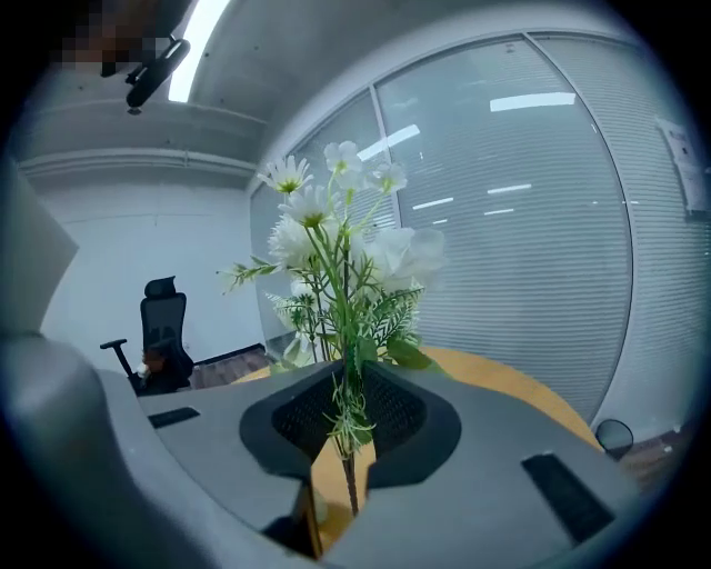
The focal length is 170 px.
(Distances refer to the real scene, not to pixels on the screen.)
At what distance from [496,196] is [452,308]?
50.5 centimetres

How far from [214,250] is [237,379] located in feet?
5.482

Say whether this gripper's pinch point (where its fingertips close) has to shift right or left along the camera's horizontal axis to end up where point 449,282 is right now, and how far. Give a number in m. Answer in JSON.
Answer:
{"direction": "right", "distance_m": 0.415}

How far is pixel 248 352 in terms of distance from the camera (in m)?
2.106

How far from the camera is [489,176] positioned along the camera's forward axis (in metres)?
0.509

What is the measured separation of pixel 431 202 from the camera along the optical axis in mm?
681

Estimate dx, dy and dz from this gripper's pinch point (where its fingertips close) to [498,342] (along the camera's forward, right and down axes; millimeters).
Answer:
(447, 605, 213)

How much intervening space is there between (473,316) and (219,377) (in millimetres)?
2532

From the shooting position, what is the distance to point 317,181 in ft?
3.751

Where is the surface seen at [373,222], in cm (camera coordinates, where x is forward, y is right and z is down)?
(87.1, 9.7, -30.6)

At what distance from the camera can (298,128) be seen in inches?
49.31

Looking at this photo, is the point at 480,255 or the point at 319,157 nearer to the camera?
the point at 480,255

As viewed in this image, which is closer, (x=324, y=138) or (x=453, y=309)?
(x=453, y=309)

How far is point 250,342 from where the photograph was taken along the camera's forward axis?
2.127 meters

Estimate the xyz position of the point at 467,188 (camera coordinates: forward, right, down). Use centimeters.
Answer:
(57.6, 46.7, -38.3)

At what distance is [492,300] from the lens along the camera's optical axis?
1.855ft

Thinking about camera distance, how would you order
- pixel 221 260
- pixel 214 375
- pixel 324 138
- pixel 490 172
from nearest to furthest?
pixel 490 172 → pixel 324 138 → pixel 214 375 → pixel 221 260

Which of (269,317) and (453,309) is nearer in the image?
(453,309)

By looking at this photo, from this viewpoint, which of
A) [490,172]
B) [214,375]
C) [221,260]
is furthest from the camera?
[221,260]

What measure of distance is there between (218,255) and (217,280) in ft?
1.138

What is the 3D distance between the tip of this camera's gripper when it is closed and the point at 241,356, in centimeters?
274.9

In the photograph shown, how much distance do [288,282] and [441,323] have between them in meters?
1.339

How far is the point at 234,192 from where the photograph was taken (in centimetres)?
201.3

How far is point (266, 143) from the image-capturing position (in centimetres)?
170.1

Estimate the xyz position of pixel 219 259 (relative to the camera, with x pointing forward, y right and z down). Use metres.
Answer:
(1.894, -1.847, -0.272)

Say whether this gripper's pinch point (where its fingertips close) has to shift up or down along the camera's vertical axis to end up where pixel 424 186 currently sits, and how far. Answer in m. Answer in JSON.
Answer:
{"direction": "up", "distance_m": 0.488}

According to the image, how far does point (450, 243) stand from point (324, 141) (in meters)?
1.184
